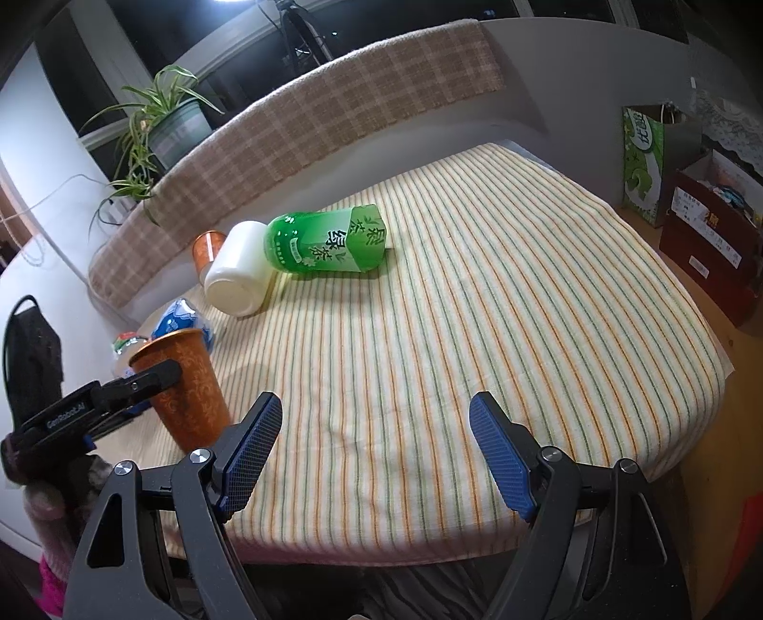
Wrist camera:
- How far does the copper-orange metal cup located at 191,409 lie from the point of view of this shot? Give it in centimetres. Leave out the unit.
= 17.3
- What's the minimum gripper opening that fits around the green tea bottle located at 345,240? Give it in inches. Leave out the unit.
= 2.1
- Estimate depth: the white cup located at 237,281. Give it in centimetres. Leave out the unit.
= 26.8
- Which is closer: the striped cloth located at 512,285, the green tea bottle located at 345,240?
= striped cloth
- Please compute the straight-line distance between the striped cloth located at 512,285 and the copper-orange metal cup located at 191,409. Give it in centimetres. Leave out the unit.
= 24.6
